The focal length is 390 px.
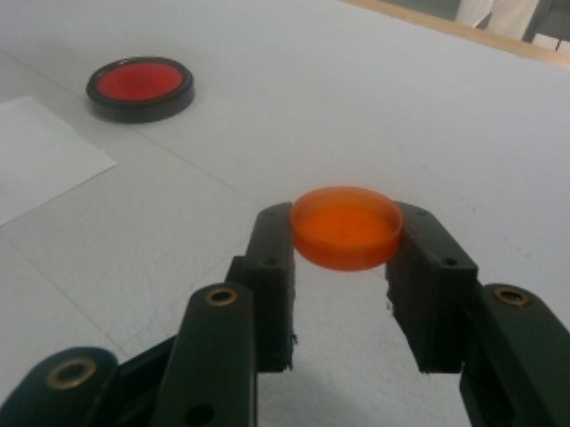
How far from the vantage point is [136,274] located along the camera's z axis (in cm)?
17.4

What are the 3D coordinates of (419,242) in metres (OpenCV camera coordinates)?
(0.028, 0.006, 0.079)

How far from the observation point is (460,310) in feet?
0.23

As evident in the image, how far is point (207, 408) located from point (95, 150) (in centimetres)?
22.1

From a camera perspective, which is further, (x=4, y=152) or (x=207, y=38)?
(x=207, y=38)

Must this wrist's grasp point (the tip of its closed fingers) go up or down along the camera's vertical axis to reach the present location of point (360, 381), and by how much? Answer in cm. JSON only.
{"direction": "down", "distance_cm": 5.6}

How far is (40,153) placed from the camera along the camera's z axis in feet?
0.76

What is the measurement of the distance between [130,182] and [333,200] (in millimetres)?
146

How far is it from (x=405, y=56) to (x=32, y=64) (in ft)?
0.98

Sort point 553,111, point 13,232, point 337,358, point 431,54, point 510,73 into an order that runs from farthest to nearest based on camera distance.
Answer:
1. point 431,54
2. point 510,73
3. point 553,111
4. point 13,232
5. point 337,358

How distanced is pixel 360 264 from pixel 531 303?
3.4 centimetres

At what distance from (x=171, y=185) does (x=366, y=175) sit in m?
0.11

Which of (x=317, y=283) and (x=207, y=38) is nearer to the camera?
(x=317, y=283)

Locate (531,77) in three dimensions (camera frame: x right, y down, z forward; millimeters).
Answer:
(205, -113, 308)

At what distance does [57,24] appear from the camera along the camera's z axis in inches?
14.02

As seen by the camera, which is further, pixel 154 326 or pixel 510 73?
pixel 510 73

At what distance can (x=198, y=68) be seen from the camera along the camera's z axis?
1.008 feet

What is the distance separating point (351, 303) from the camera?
0.16 meters

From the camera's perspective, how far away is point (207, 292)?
0.232 ft

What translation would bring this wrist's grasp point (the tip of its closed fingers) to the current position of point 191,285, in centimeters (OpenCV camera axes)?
(-5.6, 2.5, 5.8)

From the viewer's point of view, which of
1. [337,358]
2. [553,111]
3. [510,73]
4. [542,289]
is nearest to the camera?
[337,358]

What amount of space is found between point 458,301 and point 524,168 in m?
0.20

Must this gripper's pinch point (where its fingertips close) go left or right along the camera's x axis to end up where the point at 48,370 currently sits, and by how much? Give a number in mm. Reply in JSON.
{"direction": "left", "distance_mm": 49}

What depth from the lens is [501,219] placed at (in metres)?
0.20

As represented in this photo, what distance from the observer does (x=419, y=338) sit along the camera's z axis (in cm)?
7.6

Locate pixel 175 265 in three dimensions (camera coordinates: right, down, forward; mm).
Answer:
(-49, 24, 177)

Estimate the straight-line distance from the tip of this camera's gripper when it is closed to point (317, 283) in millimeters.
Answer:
64
